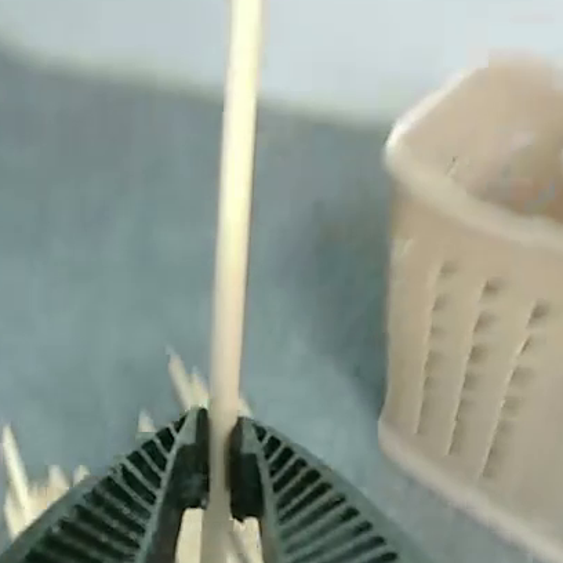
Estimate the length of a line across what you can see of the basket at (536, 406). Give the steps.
Real size ≈ 18.9 cm
Edge pixels: (533, 60), (533, 552)
Apparent size = 552 − 60 = 492 px
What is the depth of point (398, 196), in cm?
18.7
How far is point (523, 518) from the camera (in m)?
0.252
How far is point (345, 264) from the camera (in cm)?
37.5
